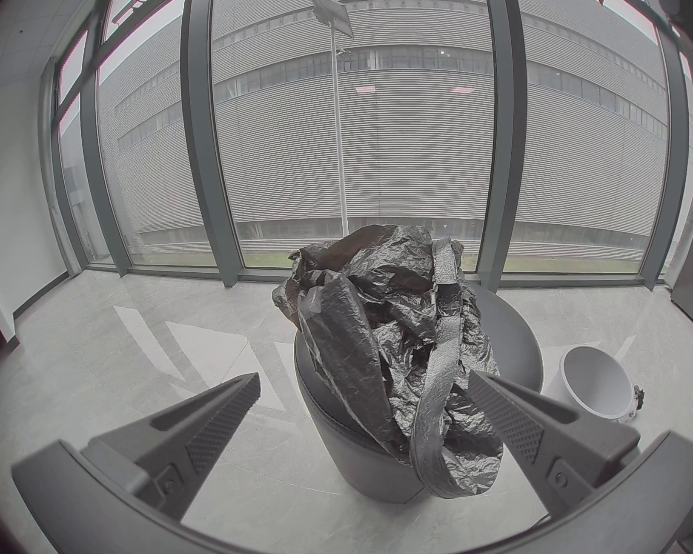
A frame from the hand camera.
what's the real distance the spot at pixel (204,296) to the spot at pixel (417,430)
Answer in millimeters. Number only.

1329

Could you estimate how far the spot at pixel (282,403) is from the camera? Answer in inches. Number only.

24.7

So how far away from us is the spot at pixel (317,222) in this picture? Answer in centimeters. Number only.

107.9

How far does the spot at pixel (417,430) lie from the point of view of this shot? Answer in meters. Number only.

0.132

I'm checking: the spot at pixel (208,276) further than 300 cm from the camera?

No

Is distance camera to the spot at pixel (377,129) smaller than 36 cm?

No

